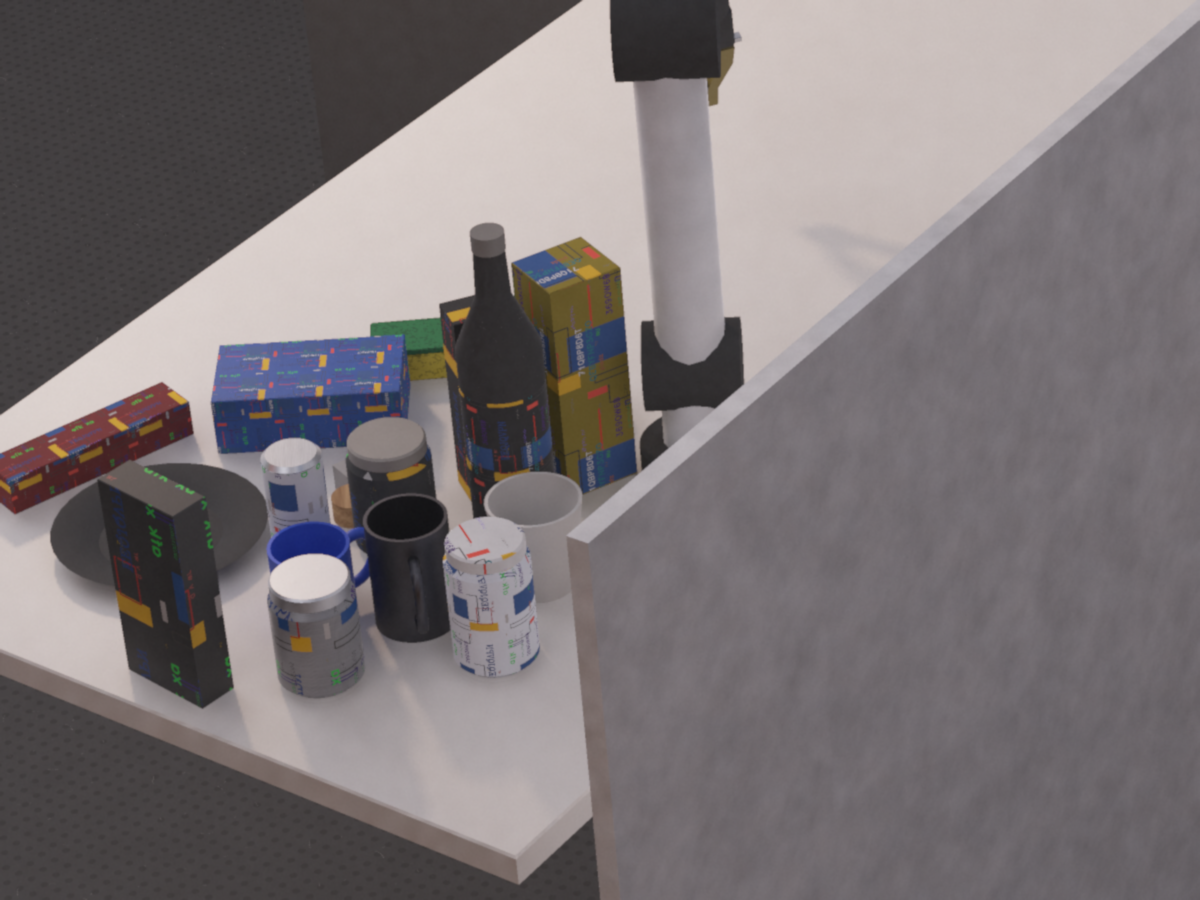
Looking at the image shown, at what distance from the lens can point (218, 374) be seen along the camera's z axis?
12.889 feet

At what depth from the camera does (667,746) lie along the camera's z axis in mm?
3325

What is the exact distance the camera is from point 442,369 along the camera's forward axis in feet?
13.109

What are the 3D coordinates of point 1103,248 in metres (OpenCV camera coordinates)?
(0.439, -0.176, 3.716)

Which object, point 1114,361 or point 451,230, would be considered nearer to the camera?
point 1114,361

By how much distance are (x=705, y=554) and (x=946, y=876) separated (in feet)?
2.093

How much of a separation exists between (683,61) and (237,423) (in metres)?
0.628

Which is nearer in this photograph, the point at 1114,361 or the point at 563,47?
the point at 1114,361

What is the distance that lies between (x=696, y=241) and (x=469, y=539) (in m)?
0.332

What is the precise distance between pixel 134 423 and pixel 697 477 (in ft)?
2.721

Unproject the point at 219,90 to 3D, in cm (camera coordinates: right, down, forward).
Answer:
(-54.4, -51.4, 608.9)

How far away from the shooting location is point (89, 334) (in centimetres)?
555.8

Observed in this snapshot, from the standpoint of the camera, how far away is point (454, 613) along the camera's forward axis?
357.8 cm

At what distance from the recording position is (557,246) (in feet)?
12.343

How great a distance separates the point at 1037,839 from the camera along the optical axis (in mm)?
3945

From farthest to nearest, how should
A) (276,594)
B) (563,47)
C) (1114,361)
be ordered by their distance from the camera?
(563,47), (1114,361), (276,594)

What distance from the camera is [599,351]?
3.756 meters

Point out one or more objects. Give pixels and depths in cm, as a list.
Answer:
- jar (315, 626): 354.9 cm
